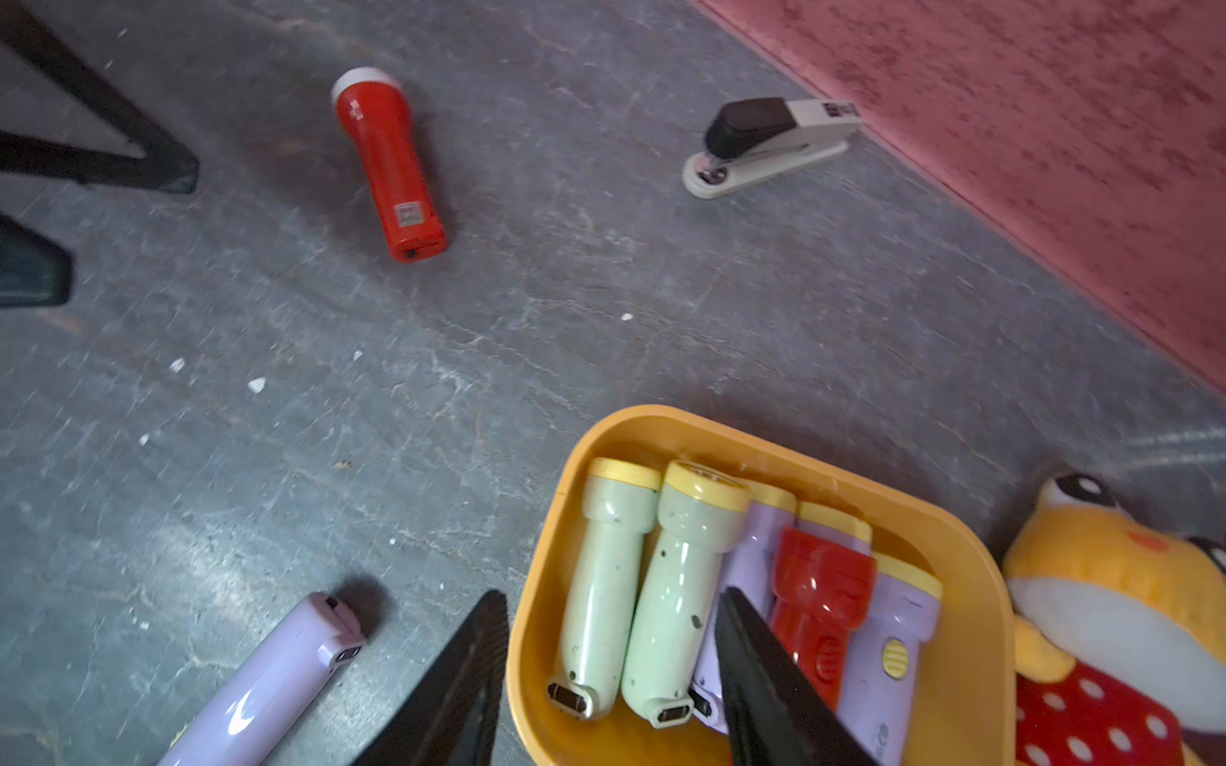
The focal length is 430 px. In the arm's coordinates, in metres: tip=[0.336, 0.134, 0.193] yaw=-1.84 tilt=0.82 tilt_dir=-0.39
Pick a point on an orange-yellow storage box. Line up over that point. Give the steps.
Orange-yellow storage box: pixel (663, 424)
Where the gripper would land: (571, 574)
Offset right in the picture ≈ 0.046 m
Offset up in the picture ≈ 0.072 m
Picture right, in the arm's axes = (cos(yaw), sin(yaw)) = (cos(-1.84), sin(-1.84)) = (-0.266, -0.964)
Picture up, in the arm's axes = (-sin(yaw), cos(yaw)) = (0.964, -0.266)
Move = offset right * picture right + offset up * picture up = 0.046 * (-0.266, -0.964) + 0.072 * (0.964, -0.266) = (0.057, -0.063) m
Target = tip + move = (0.336, 0.134) + (0.057, -0.063) = (0.393, 0.071) m
Length of the move = sqrt(0.057^2 + (-0.063)^2) = 0.085 m
Lined up before the move (within 0.02 m)? 0.085 >= 0.02, so no
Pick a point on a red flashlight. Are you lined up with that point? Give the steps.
Red flashlight: pixel (391, 165)
Where the gripper would land: (571, 574)
Offset right in the picture ≈ -0.128 m
Offset up in the picture ≈ 0.232 m
Picture right, in the arm's axes = (cos(yaw), sin(yaw)) = (cos(-1.84), sin(-1.84)) = (-0.266, -0.964)
Picture up, in the arm's axes = (-sin(yaw), cos(yaw)) = (0.964, -0.266)
Move = offset right * picture right + offset up * picture up = -0.128 * (-0.266, -0.964) + 0.232 * (0.964, -0.266) = (0.258, 0.062) m
Target = tip + move = (0.336, 0.134) + (0.258, 0.062) = (0.594, 0.196) m
Length of the move = sqrt(0.258^2 + 0.062^2) = 0.265 m
Lined up (within 0.02 m)? 0.265 >= 0.02, so no
